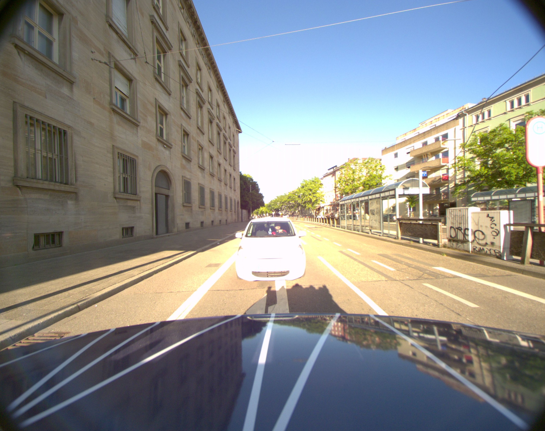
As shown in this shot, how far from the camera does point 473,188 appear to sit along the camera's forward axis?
2726 centimetres

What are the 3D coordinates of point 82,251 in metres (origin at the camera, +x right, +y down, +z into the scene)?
(-7.35, 1.29, 7.36)

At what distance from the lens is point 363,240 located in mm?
11361

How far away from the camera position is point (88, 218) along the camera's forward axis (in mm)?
7682

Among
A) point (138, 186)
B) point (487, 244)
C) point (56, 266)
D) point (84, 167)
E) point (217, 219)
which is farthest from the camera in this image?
point (217, 219)

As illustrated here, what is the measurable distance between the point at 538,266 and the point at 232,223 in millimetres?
31960

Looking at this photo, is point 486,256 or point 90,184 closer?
point 486,256

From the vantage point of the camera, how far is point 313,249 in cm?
883

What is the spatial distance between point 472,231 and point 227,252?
9.06 metres

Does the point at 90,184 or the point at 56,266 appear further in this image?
the point at 90,184

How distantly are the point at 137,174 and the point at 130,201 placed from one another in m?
1.67

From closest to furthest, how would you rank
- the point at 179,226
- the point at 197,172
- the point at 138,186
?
the point at 138,186, the point at 179,226, the point at 197,172

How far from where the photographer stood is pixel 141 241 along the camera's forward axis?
1063 centimetres

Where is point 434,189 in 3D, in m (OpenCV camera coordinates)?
(27.21, -4.81, 32.33)

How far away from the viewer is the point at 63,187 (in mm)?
6758

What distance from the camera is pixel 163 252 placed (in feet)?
27.8

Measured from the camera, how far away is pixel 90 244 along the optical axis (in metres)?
7.71

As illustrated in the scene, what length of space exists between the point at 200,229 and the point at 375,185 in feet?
142

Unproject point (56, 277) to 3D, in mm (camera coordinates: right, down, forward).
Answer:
(-5698, 1576, 5023)

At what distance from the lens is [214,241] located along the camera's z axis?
1239 cm

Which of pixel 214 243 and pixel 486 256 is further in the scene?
pixel 214 243

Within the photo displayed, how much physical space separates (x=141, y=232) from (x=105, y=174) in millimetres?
3503

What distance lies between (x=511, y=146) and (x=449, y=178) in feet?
32.5
